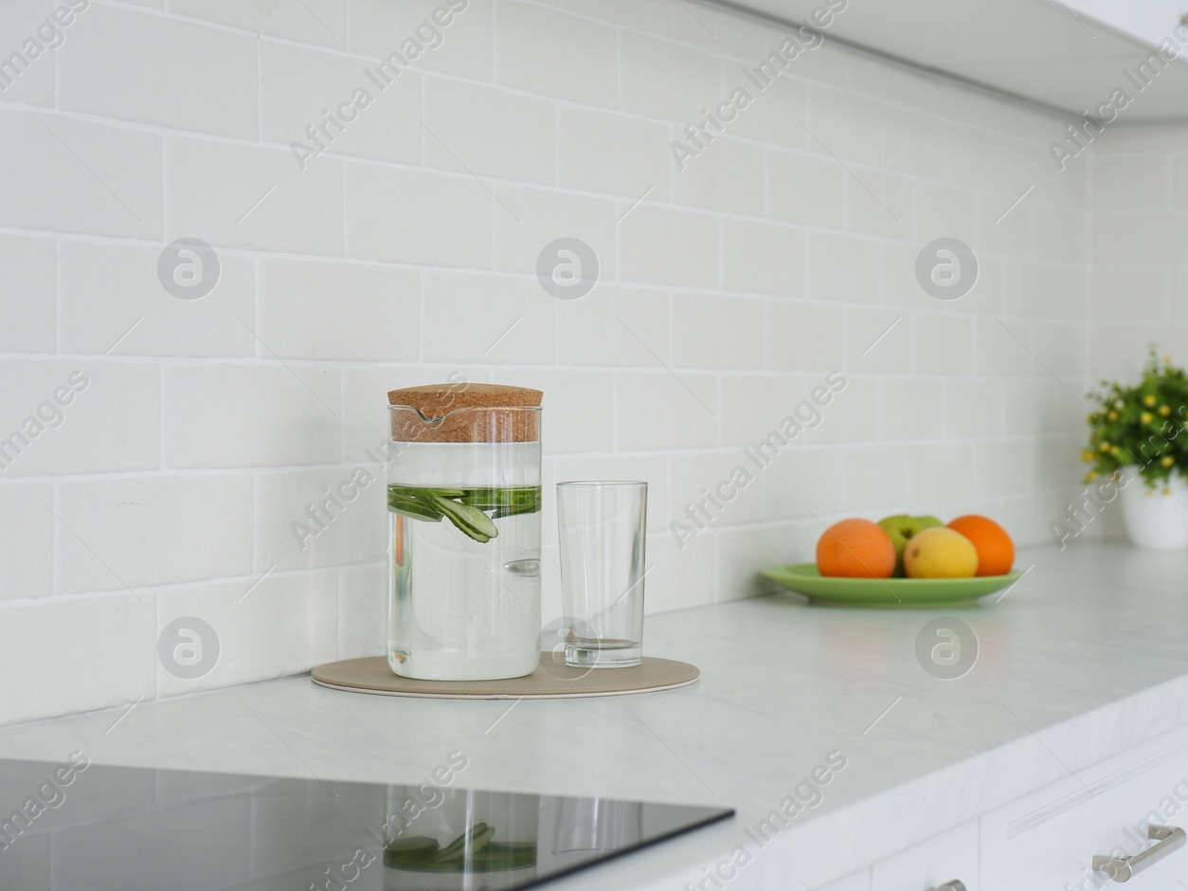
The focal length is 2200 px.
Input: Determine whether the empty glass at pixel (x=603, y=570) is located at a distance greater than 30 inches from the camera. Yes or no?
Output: Yes.
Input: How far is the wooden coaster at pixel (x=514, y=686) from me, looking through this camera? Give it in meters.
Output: 1.792 meters.
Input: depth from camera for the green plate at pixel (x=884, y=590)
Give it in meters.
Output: 2.287 meters.
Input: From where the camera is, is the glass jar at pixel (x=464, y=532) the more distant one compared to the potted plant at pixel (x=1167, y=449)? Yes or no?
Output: No.
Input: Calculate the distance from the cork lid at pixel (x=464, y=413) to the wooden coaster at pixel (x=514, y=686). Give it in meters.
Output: 0.226 meters.
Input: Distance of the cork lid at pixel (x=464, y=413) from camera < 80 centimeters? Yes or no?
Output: No.
